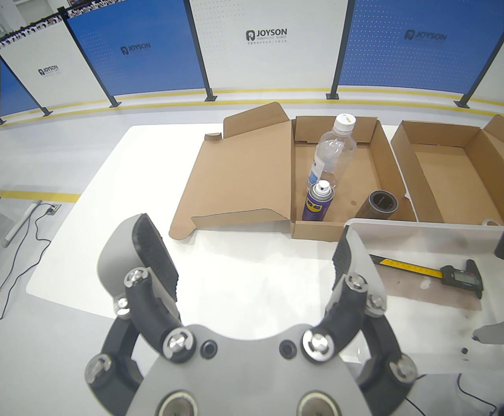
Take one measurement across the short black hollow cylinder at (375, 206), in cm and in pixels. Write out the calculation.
Real size: about 4.9 cm
Endpoints: (365, 200), (389, 216)
Size in pixels = sqrt((389 - 365)^2 + (216 - 200)^2) = 29 px
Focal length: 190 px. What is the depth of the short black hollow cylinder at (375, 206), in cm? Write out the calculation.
Depth = focal length * real size / size in pixels = 190 * 4.9 / 29 = 32.1 cm
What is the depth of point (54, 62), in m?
2.174
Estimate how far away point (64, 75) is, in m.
2.323
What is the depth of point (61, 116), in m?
2.684
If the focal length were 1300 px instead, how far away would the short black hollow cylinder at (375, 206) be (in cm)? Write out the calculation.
Depth = focal length * real size / size in pixels = 1300 * 4.9 / 29 = 219.7 cm
